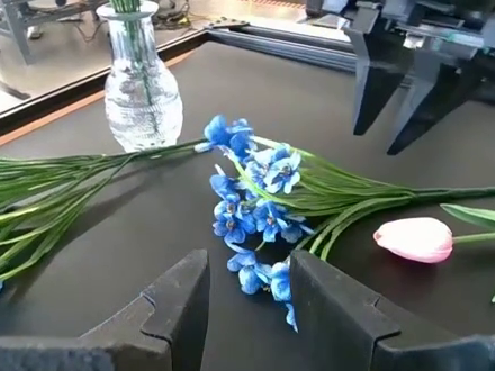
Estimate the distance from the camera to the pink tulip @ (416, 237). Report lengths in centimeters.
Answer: 24.2
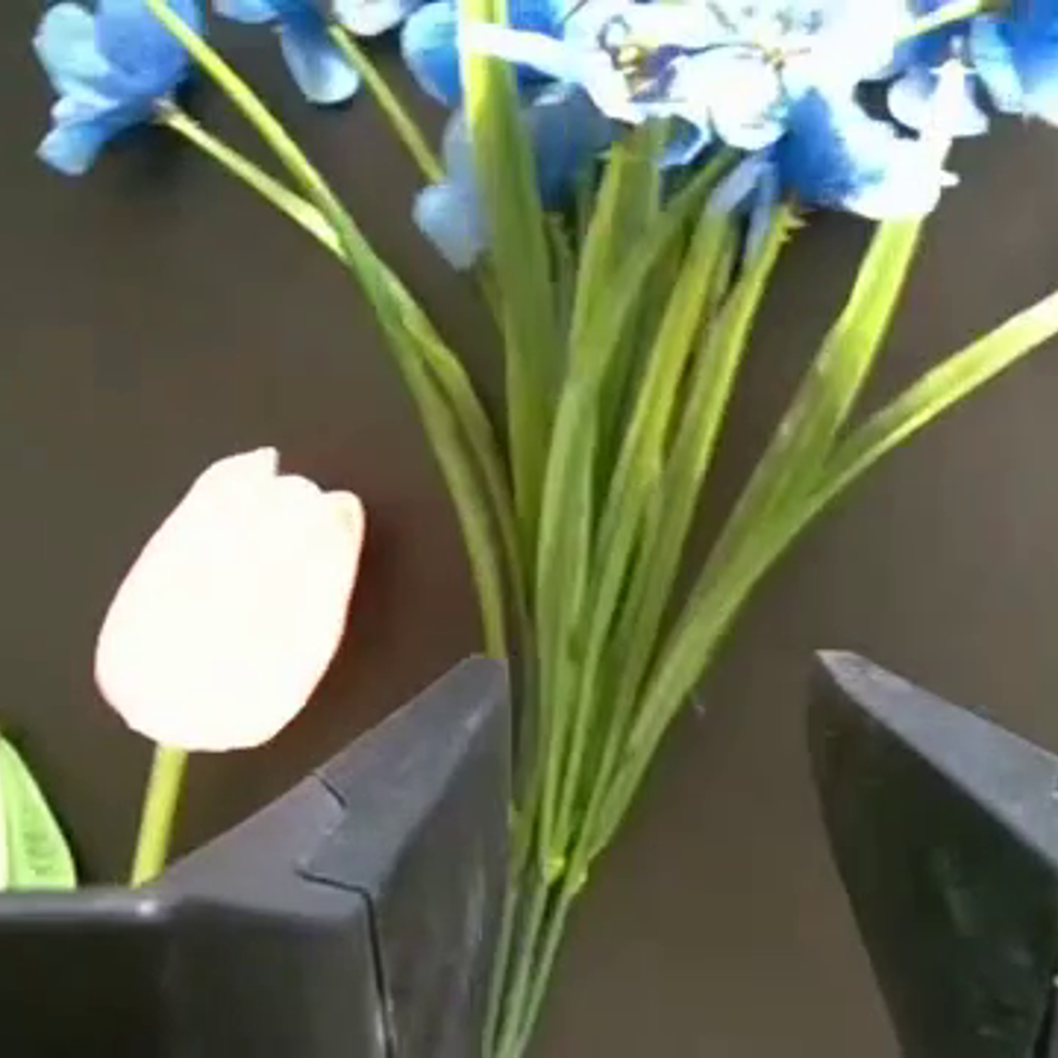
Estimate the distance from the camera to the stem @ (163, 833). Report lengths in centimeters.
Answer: 16.3
